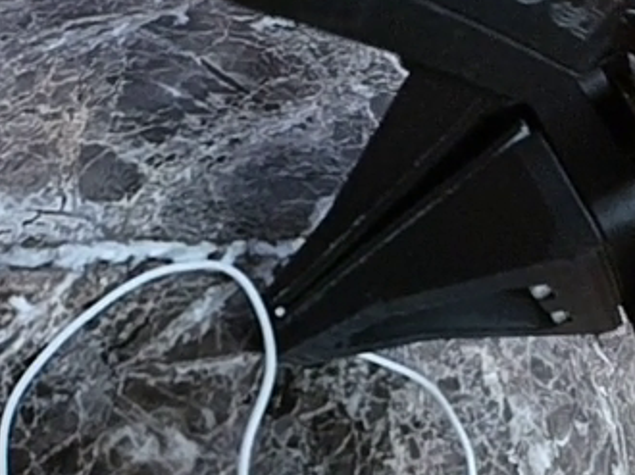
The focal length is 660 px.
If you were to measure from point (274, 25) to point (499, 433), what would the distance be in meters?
0.141

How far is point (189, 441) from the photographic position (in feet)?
0.451

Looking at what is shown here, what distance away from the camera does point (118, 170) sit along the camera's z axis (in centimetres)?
15.7

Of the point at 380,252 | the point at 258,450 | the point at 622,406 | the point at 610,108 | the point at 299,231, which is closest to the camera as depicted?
the point at 610,108

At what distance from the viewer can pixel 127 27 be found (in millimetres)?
176

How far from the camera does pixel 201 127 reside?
0.568 feet

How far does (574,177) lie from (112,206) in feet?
0.341

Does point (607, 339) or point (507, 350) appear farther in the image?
point (607, 339)

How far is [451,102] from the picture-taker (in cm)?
11.4

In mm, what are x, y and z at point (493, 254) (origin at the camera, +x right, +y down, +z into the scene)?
(29, 2, 105)

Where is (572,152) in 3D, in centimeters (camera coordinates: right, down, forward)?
(3.9, -1.4, 9.7)

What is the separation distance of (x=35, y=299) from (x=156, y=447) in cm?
4.2

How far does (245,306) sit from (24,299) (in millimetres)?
52

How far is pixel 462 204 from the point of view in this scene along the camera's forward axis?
0.110 m

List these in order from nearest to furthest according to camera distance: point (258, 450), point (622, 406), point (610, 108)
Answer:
point (610, 108) < point (258, 450) < point (622, 406)

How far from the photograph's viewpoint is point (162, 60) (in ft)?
0.579

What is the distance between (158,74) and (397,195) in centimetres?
8.7

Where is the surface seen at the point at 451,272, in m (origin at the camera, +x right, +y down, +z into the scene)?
(0.023, 0.006, 0.111)

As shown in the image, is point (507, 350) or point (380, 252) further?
point (507, 350)

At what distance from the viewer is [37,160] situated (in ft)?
0.484

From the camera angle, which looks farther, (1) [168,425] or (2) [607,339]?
(2) [607,339]

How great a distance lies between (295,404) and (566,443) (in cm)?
9.5

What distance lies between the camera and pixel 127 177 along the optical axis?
157mm
